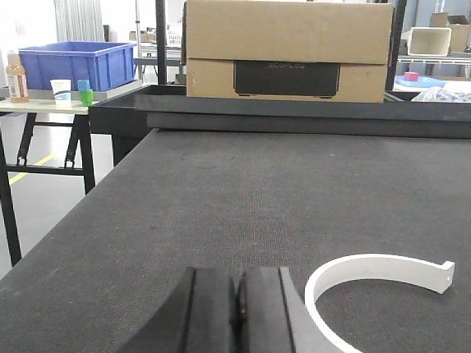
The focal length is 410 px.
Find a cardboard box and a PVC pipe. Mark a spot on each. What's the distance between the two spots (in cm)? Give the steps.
Cardboard box: pixel (288, 37), depth ≈ 90.2 cm
PVC pipe: pixel (370, 263), depth ≈ 40.2 cm
Gap across the image ≈ 39.6 cm
Depth gap = 90.2 − 40.2 = 50.0 cm
Total distance = √(gap across the image² + depth gap²) = √(39.6² + 50.0²) = 63.8 cm
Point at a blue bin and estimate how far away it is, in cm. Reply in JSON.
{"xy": [75, 65], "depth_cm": 144.7}
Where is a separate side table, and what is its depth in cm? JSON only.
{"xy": [25, 106], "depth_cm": 136.8}
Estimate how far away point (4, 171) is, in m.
1.420
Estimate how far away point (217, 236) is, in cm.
47.9
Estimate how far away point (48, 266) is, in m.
0.422
